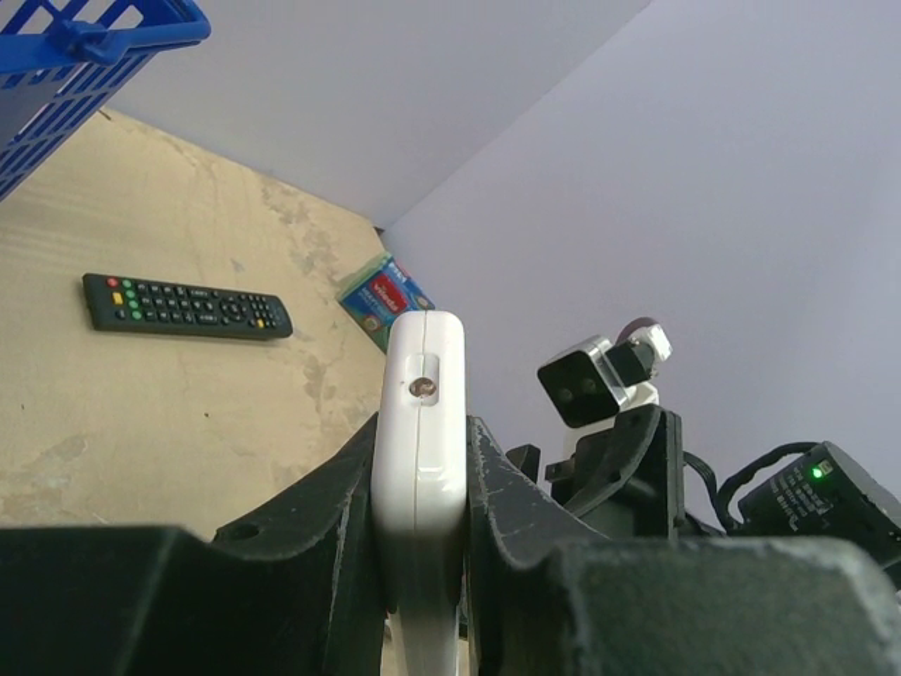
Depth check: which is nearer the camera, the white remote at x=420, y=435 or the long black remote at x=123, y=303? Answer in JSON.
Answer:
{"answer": "white remote"}
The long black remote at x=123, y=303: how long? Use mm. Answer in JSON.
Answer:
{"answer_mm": 179}
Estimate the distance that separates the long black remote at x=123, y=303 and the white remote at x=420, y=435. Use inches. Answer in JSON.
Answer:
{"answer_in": 16.0}
